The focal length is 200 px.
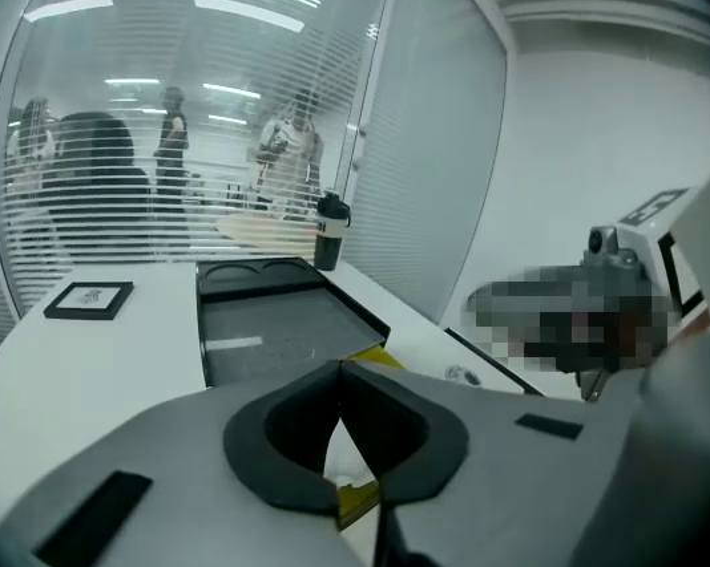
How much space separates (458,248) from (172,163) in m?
1.373

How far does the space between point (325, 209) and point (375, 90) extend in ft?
1.424

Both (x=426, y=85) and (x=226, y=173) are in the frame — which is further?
(x=426, y=85)

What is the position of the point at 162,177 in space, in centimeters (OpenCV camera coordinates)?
(-42.7, -23.0, 29.4)

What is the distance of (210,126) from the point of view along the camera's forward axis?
0.303 metres

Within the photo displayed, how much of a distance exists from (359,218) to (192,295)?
1.755ft

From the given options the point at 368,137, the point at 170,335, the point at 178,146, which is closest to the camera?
the point at 170,335

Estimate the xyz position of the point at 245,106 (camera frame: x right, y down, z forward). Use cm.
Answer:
(-25.1, -41.1, 32.2)

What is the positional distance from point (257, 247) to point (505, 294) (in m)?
0.543

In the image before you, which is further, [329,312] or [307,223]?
[307,223]

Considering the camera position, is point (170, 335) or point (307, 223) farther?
point (307, 223)

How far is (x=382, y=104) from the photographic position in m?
0.495

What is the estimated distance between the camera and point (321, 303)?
286 mm

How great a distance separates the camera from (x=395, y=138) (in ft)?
1.914

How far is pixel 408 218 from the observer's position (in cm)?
79.6

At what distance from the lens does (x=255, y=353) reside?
0.179 m

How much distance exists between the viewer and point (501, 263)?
115.2 centimetres

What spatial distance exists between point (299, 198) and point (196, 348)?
44.6 cm

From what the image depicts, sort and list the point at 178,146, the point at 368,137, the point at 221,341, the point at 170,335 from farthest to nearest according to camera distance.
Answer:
1. the point at 368,137
2. the point at 178,146
3. the point at 170,335
4. the point at 221,341

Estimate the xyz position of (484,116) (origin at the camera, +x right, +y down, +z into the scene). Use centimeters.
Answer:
(75.5, -91.0, 80.2)

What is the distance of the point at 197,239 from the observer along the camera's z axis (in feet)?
1.331

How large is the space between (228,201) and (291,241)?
0.685 feet

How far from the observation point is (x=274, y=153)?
0.418 metres
